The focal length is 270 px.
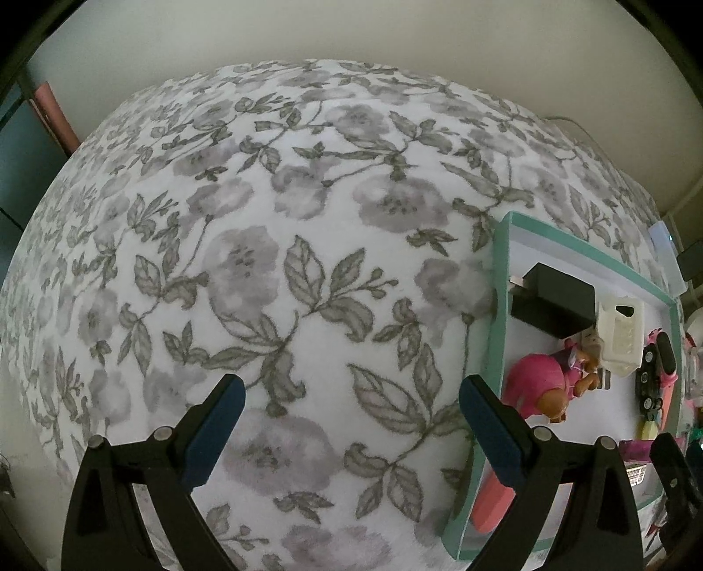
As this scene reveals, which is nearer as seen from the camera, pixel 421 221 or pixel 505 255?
pixel 505 255

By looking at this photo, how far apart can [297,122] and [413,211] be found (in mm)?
168

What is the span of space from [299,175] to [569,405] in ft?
0.93

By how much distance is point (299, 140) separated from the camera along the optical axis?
0.23 meters

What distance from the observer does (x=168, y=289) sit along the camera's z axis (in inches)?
7.00

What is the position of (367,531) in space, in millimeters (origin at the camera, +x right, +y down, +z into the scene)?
(10, 142, 122)

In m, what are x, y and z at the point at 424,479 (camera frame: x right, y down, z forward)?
(0.045, 0.108, 0.134)

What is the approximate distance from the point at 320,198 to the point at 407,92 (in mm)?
220

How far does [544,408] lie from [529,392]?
0.01 m

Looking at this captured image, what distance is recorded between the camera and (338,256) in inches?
7.24

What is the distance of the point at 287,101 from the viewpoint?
0.852 feet

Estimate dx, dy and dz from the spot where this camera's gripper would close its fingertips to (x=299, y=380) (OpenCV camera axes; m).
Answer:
(-0.030, 0.012, 0.026)

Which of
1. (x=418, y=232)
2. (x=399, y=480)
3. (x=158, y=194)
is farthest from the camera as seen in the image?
(x=158, y=194)

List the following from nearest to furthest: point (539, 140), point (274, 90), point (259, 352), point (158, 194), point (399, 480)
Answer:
point (399, 480)
point (259, 352)
point (158, 194)
point (539, 140)
point (274, 90)

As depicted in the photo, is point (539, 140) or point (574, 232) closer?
point (574, 232)

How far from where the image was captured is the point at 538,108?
27.8cm

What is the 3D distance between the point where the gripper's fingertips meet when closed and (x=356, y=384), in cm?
2.9

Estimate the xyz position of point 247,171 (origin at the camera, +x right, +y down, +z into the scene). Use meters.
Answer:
(-0.095, -0.120, 0.215)

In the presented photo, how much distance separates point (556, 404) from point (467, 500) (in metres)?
0.07

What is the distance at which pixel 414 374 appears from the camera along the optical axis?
6.18 inches

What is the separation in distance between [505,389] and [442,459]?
0.06 metres

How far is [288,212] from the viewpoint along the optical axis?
19.7 centimetres

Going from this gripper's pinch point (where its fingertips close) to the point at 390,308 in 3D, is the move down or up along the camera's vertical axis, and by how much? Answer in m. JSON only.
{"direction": "up", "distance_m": 0.031}

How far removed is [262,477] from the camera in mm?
135

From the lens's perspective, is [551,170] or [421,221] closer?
[421,221]

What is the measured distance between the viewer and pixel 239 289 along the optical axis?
177 millimetres

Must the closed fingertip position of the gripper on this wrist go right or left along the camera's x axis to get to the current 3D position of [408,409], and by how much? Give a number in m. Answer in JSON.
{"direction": "right", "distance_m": 0.035}
